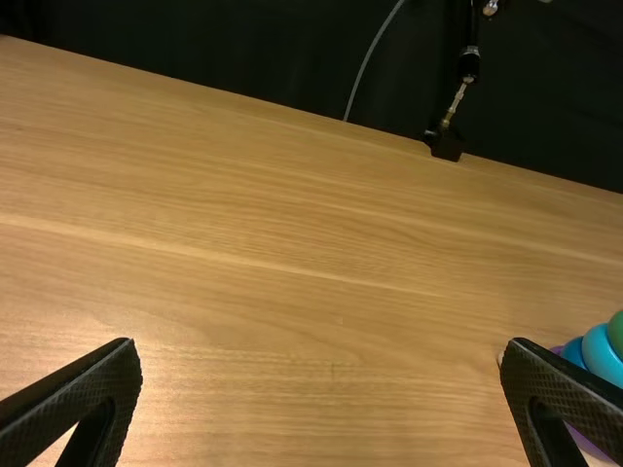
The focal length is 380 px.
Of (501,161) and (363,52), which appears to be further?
(501,161)

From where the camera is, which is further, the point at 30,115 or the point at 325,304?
the point at 30,115

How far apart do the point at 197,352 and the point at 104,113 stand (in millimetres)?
327

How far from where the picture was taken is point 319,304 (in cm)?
29.6

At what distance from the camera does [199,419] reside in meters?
0.207

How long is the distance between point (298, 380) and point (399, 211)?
0.251 m

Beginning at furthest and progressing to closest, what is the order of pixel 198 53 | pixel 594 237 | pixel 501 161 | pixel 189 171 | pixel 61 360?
pixel 501 161 → pixel 198 53 → pixel 594 237 → pixel 189 171 → pixel 61 360

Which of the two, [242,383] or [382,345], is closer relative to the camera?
[242,383]

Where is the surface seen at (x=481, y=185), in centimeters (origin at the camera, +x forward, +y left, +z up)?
(55.7, -24.4, 6.8)

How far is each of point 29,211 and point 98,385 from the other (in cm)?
28.7

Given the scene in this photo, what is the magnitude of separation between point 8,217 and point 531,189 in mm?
652

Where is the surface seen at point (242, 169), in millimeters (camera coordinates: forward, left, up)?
(414, 78, 67)

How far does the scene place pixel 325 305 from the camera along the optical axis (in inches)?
11.66

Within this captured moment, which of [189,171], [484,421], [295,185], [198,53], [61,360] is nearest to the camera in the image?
[61,360]

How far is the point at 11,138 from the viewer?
34.9 cm

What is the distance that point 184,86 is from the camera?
544 mm

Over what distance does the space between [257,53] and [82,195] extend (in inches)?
15.67

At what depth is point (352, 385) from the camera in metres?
0.249

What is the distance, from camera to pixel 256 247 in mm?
326

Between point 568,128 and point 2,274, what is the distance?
0.860 m

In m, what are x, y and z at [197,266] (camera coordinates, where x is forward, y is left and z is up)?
(0.292, 0.090, -0.026)

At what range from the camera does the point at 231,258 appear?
308 mm

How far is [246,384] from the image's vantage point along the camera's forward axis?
0.754 feet
